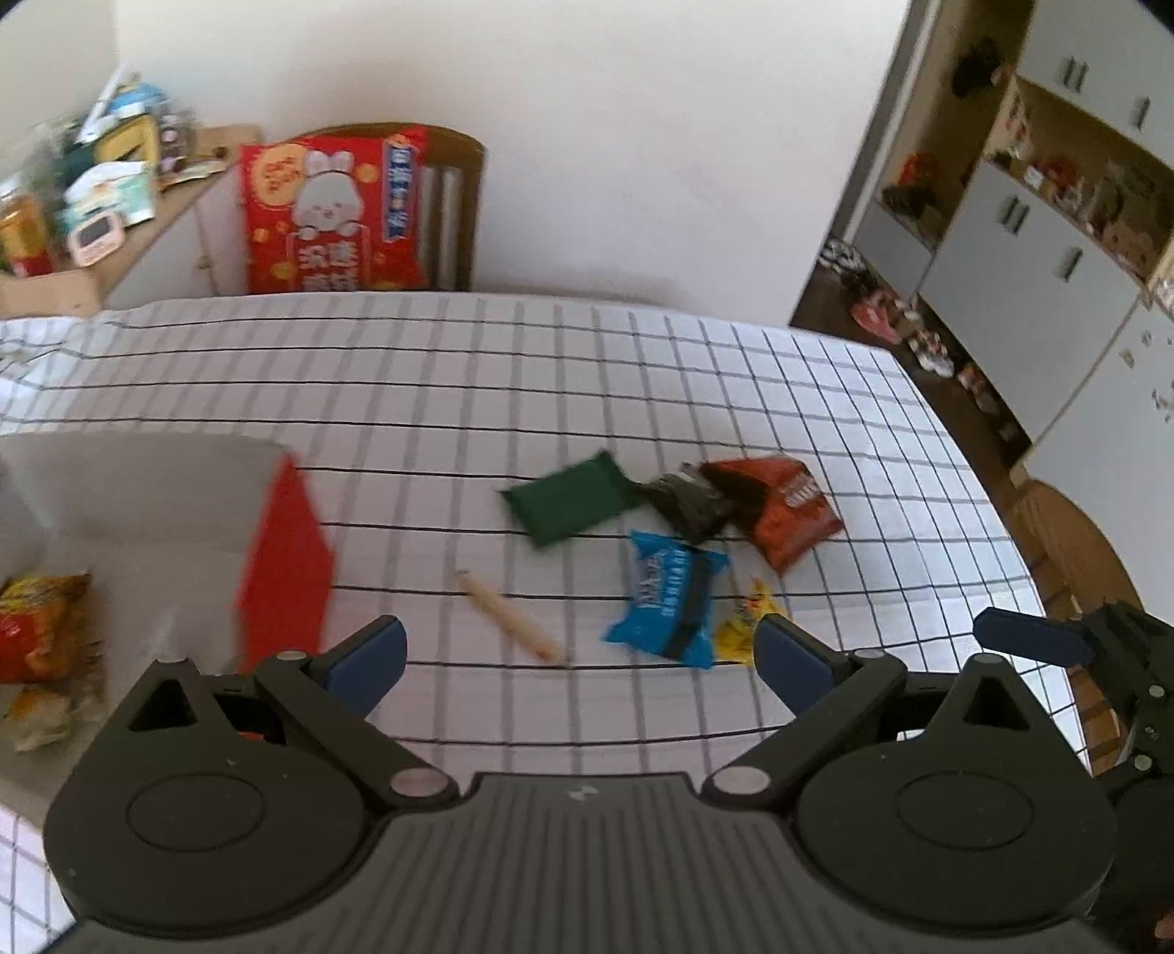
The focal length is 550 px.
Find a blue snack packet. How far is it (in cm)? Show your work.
Location: (666, 621)
Edges: (658, 654), (685, 544)
Apparent size = sqrt((685 - 658)**2 + (654 - 544)**2) = 113 px
Physical size ~ 6.7 cm
Depth = focal length * physical size / apparent size = 550 * 6.7 / 113 = 32.6 cm
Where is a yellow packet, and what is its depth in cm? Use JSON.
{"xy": [735, 634], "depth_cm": 32.3}
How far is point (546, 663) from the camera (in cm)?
30.9
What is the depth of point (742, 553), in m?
0.378
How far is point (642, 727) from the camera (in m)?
0.292
